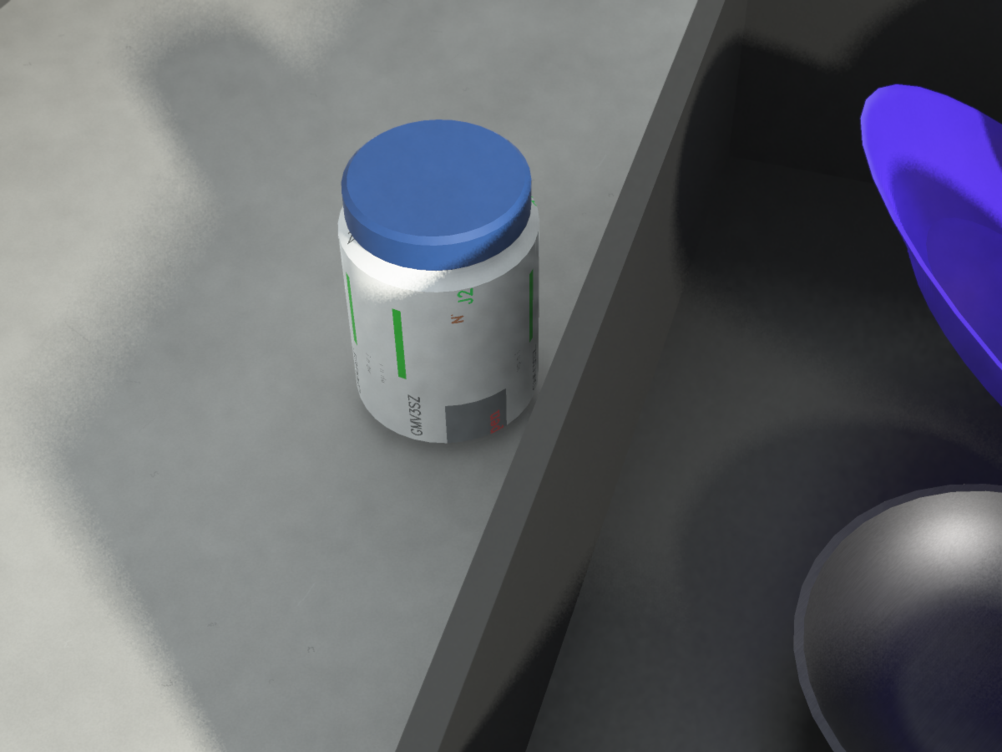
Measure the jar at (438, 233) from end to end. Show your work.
True size ≈ 11.4 cm
Edge pixels: (438, 119), (438, 442)
Size in pixels = 442 - 119 = 323 px
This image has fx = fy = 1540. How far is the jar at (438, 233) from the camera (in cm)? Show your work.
Distance = focal length × true size / size in pixels = 1540 × 11.4 / 323 = 54.4 cm
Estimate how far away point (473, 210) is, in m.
0.494
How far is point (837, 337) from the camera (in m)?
0.590
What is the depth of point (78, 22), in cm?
74.1
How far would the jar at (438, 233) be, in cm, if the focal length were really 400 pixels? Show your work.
Distance = focal length × true size / size in pixels = 400 × 11.4 / 323 = 14.1 cm
